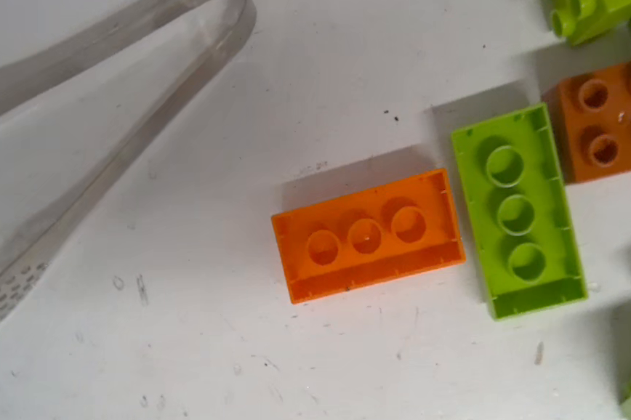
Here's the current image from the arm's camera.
Keeping the orange plate at pixel (376,235) where it is, which way must the brown square block at pixel (614,105) be moved to reach it, right or left?
left
Assuming the orange plate at pixel (376,235) stays put, should the brown square block at pixel (614,105) be carried down or up in the picture to reach it?
down
